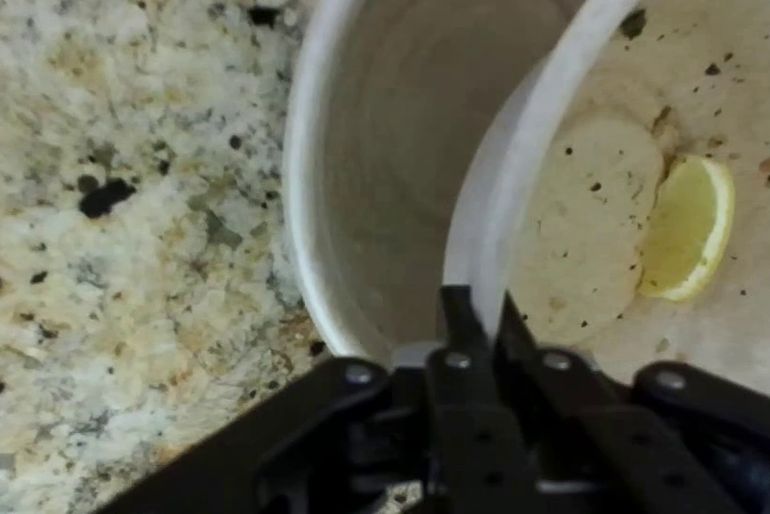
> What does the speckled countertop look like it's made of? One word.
Granite
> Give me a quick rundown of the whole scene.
A dark gripper is at the bottom of the frame, holding the rim of a pale bowl or container. The bowl has a yellow citrus wedge and some dark specks in it, and another pale, round container sits beside it. They're over a speckled cream and black countertop.
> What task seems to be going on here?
Handling or tipping a bowl
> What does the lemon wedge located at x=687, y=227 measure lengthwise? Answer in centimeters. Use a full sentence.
End to end, the lemon wedge located at x=687, y=227 spans about 5.3cm.
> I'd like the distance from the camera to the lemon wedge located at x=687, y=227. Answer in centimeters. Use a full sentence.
The camera sees the lemon wedge located at x=687, y=227 at a depth of 24.8cm.
